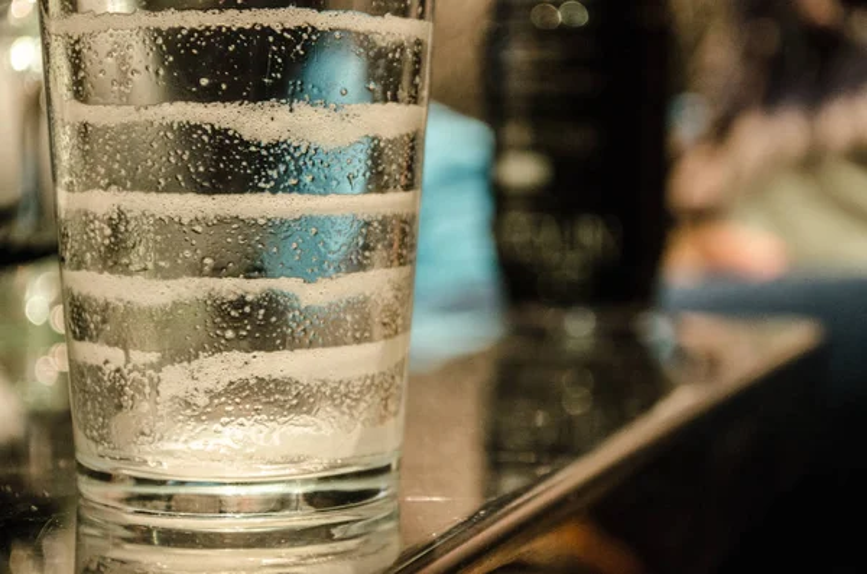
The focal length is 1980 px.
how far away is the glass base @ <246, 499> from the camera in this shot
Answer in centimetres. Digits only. 37.2
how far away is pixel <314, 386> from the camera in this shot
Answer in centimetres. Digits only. 37.5
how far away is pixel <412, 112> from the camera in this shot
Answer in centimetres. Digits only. 39.3
